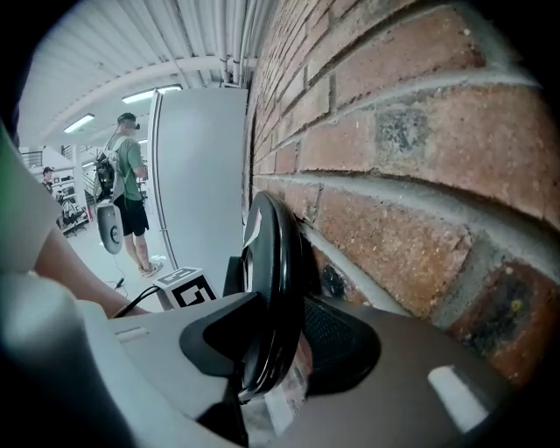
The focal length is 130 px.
Query: Compute the depth of point [219, 153] in camera coordinates. [cm] A rough figure will do. Tell me briefly.
Result: Close to 62 centimetres.
Query: What's the range from the camera to point [199, 178] in cm? A rough figure will do. Answer in a sentence.
Result: Its depth is about 64 centimetres.
Query: How far is point [326, 324] from where the picture was taken in cm? A rough figure will do. Tell me briefly.
Result: 7 centimetres.
Query: the depth at point [298, 164] in cm? A rough figure will do. Tell me briefly.
Result: Estimated at 16 centimetres.
Query: Would point [179, 138] be farther from the viewpoint than point [200, 253]? Yes or no?
Result: No
Query: Judging from the image, how far is point [200, 253] from point [203, 295] in cm? A rough figure will do. Tell me briefly.
Result: About 78 centimetres, straight-line.
